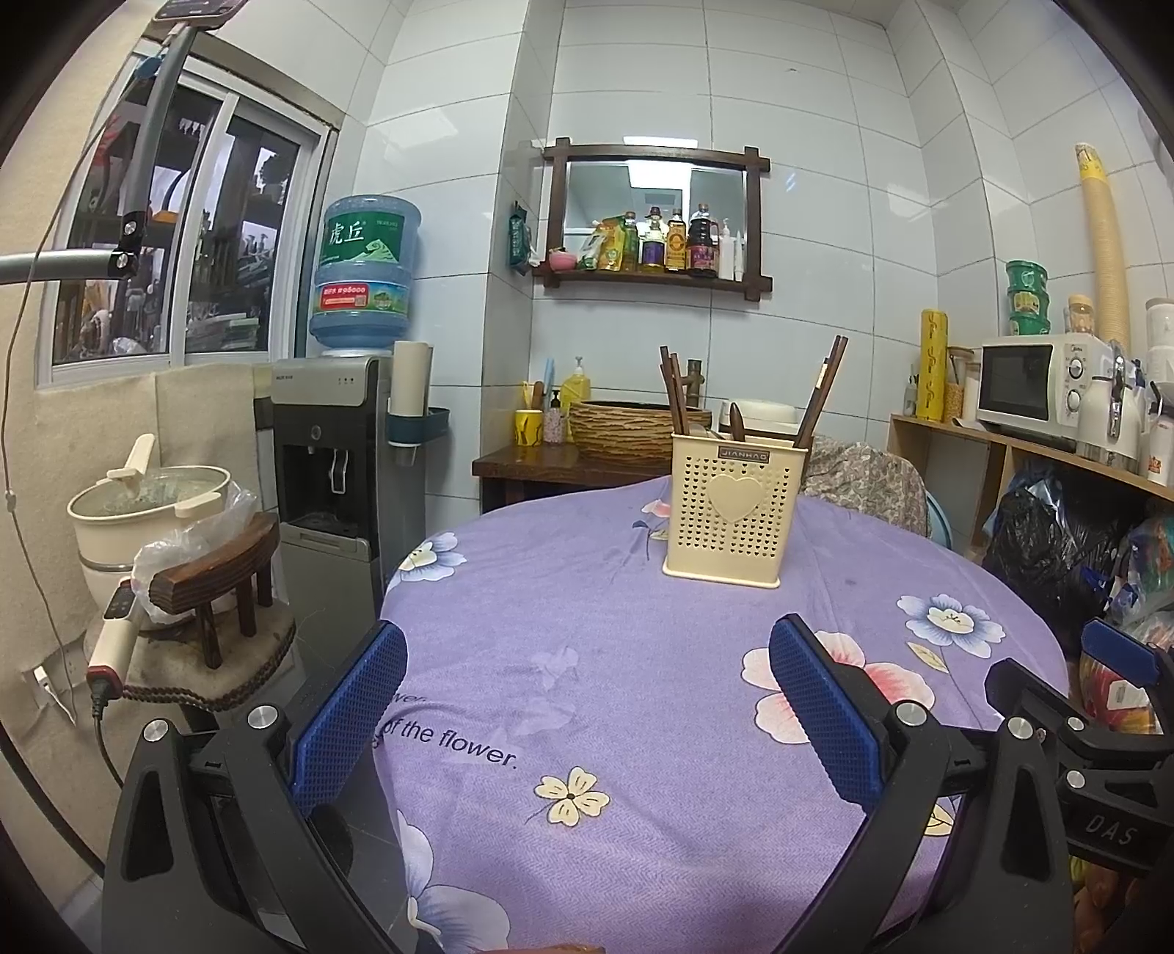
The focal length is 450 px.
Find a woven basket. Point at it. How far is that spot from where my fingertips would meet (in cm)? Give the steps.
Where the fingertips would meet: at (587, 609), depth ≈ 13.1 cm
Woven basket: at (609, 428), depth ≈ 105.5 cm
Forward = object depth - fingertip depth = 105.5 - 13.1 = 92.4 cm
Right of the fingertips ≈ 5.0 cm
Down from the fingertips ≈ -18.3 cm
Distance = √(forward² + right² + down²) = √(92.4² + 5.0² + (-18.3)²) = 94.3 cm
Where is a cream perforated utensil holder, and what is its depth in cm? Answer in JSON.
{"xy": [735, 492], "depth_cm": 44.0}
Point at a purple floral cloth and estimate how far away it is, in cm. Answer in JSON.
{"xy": [596, 763], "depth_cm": 22.3}
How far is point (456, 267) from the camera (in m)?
1.034
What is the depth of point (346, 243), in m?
0.810
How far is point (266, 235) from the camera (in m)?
0.828
